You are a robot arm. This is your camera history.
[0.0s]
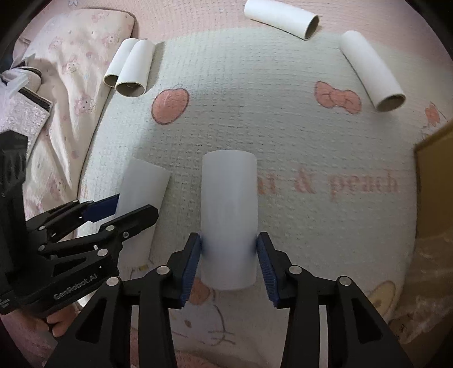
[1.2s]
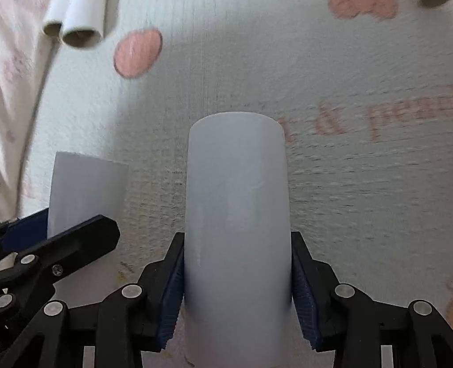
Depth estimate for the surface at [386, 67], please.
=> It's about 14.3 centimetres away.
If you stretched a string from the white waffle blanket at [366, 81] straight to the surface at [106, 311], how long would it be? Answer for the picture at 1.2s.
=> I get 18.0 centimetres.
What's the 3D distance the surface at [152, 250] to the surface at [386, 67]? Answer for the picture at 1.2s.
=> Straight line: 21.2 centimetres.
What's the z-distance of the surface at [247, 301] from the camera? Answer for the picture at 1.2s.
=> 9.2 centimetres, roughly.
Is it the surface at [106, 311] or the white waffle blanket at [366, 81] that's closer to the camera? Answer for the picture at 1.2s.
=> That's the surface at [106, 311].
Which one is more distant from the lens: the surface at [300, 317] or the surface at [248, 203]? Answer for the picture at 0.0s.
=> Farther: the surface at [248, 203]
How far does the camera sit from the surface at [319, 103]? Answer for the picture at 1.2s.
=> It's 15.9 centimetres away.
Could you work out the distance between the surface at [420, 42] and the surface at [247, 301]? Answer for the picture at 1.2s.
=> roughly 19.4 centimetres
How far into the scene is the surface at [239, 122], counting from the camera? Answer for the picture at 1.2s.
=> The surface at [239, 122] sits about 10.9 centimetres away.
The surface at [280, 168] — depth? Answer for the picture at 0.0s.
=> It's 15.7 centimetres away.
